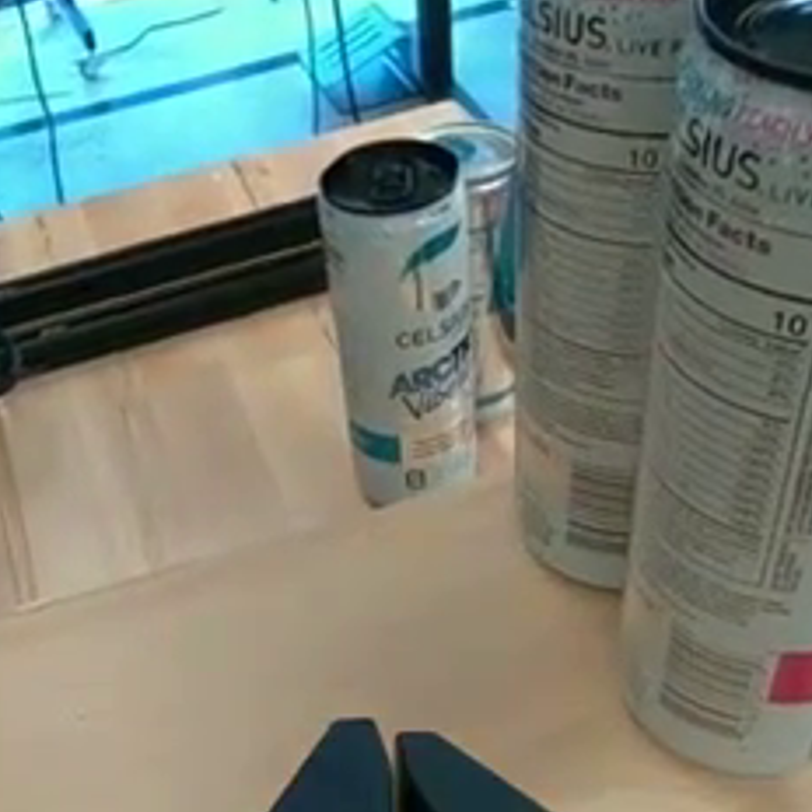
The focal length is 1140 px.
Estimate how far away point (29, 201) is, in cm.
247.9
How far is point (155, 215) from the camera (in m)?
0.745
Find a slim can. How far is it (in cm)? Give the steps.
Position in the image: (407, 309)
Edges: (337, 329), (472, 311)
Apparent span = √((472 - 337)² + (329 - 311)²) = 136 px
Actual span ≈ 5.5 cm
Distance = focal length × actual span / apparent span = 1140 × 5.5 / 136 = 46.1 cm
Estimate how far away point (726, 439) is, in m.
0.184
